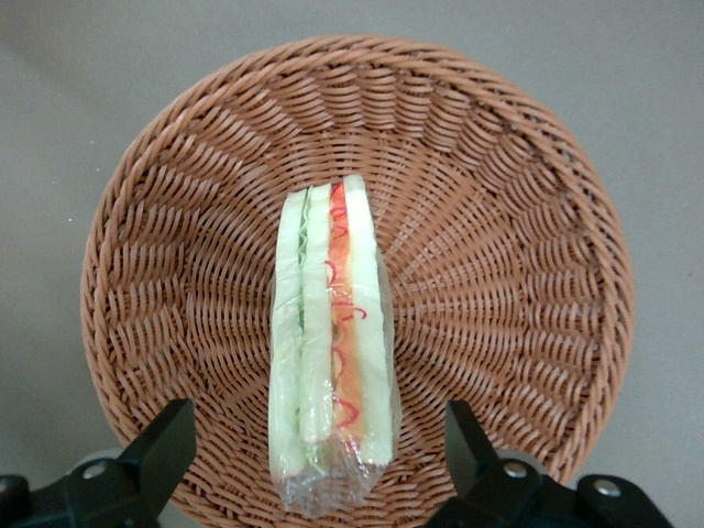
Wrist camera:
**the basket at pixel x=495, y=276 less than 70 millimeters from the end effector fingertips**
no

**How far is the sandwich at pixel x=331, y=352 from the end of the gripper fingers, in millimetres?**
22 millimeters from the fingertips.

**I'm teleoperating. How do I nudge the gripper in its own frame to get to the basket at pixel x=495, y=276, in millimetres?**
It's 98 millimeters right, 32 millimeters up and 101 millimeters forward.

